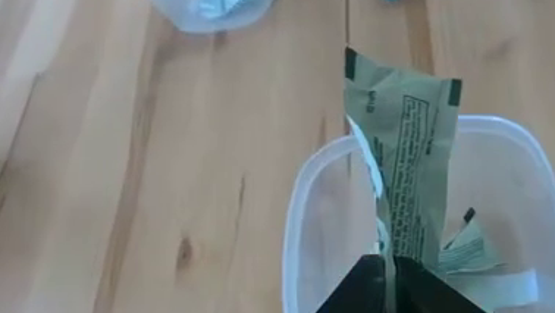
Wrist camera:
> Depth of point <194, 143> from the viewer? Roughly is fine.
27 cm
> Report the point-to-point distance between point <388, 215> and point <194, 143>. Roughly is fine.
19 cm
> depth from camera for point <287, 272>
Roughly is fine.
21 cm
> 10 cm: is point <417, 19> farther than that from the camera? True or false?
true
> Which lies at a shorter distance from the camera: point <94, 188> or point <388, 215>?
point <388, 215>
